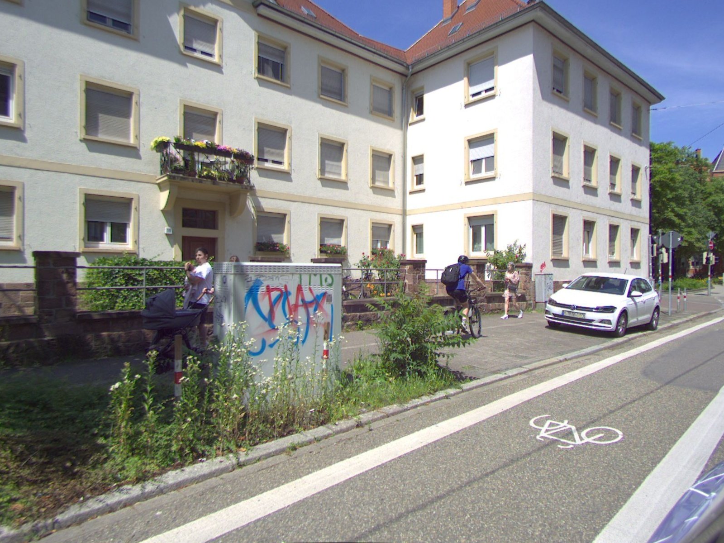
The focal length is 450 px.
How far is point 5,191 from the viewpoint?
1088cm

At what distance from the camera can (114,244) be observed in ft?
41.3

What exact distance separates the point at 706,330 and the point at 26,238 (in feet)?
58.8

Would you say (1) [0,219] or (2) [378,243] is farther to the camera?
(2) [378,243]

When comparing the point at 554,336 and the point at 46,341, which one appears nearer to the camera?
the point at 46,341

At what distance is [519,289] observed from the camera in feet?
51.9

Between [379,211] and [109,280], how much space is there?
12925mm

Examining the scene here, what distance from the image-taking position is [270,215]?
1596 centimetres

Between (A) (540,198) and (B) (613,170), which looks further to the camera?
(B) (613,170)

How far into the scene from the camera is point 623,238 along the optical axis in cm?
2157

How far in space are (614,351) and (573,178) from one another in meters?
10.9

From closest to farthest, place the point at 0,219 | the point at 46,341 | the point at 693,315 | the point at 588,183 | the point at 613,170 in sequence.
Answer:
the point at 46,341 → the point at 0,219 → the point at 693,315 → the point at 588,183 → the point at 613,170

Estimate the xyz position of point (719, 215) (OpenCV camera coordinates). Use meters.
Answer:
(40.57, -6.20, 52.90)

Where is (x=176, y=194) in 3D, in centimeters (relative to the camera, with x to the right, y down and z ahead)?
(-574, -227, 1358)

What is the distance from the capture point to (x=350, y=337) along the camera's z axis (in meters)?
9.31

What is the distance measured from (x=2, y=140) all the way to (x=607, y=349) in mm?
14732

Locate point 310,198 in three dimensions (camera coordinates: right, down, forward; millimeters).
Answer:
(-1959, -2655, 16935)

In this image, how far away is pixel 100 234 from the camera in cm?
1263

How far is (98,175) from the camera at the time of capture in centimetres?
1213

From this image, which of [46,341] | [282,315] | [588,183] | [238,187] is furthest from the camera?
[588,183]

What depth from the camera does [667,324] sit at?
1350 centimetres

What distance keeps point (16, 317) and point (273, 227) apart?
10239mm

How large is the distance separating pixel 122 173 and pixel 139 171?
45 centimetres
